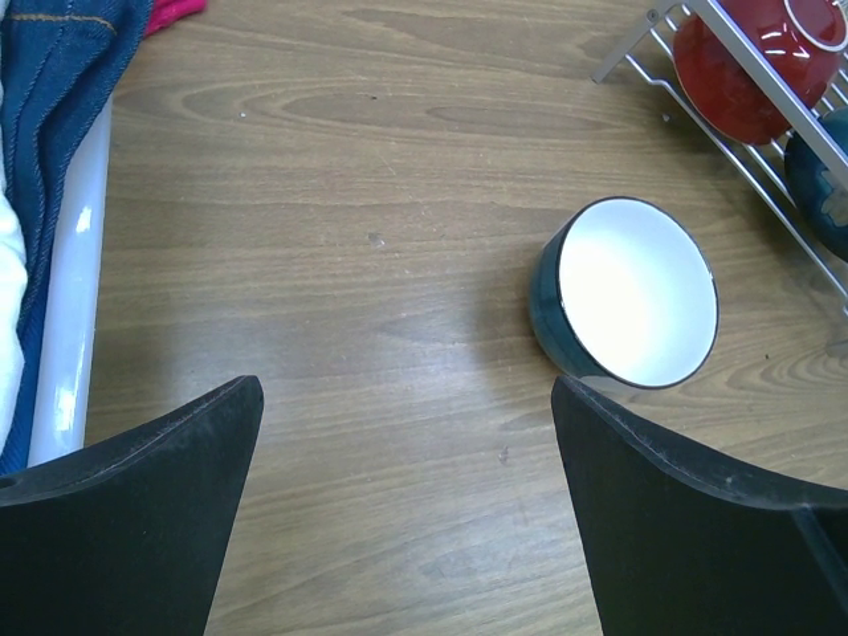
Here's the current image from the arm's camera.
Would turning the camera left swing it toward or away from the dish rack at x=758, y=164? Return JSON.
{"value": "away from"}

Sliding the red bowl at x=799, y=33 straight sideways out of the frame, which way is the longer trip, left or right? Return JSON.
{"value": "left"}

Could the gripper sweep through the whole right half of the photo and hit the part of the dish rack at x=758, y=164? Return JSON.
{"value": "yes"}

